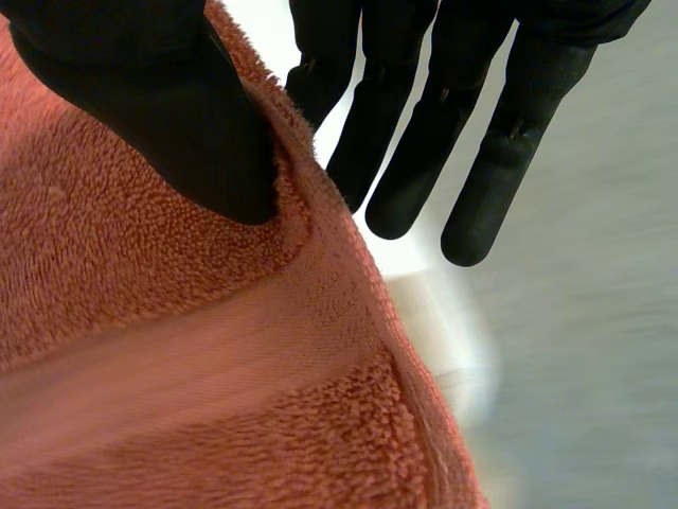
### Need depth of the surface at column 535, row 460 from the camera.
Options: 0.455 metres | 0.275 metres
0.455 metres

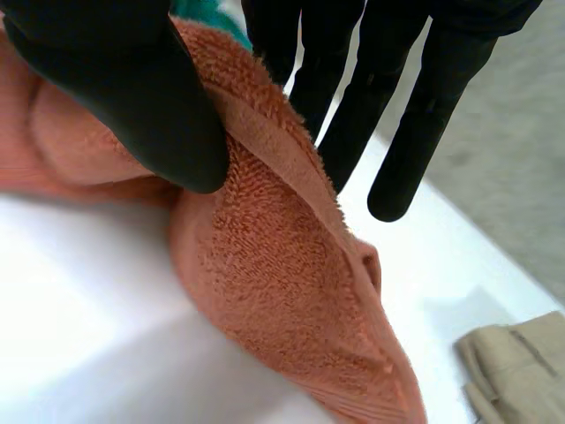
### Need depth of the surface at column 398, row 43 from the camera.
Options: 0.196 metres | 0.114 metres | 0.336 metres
0.114 metres

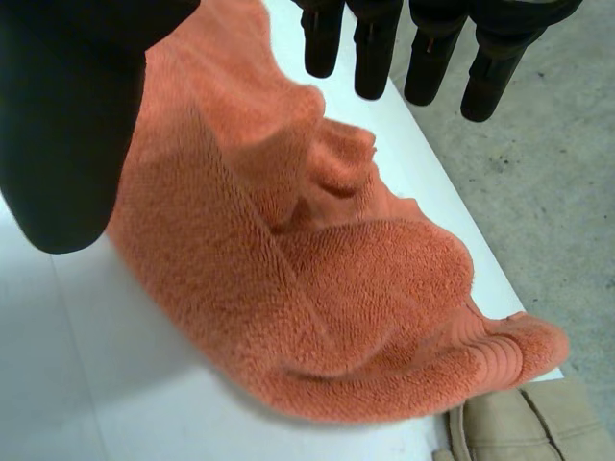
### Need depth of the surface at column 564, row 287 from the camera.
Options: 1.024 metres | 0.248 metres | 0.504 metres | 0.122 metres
0.504 metres

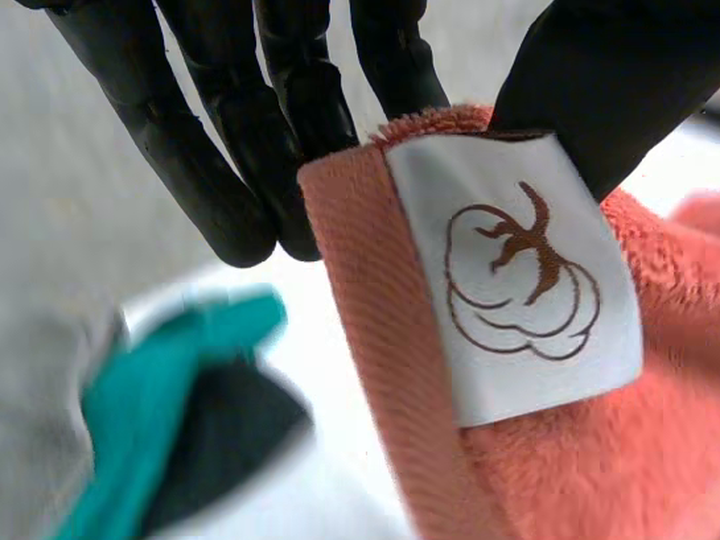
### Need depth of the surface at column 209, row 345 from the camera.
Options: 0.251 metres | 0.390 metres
0.390 metres

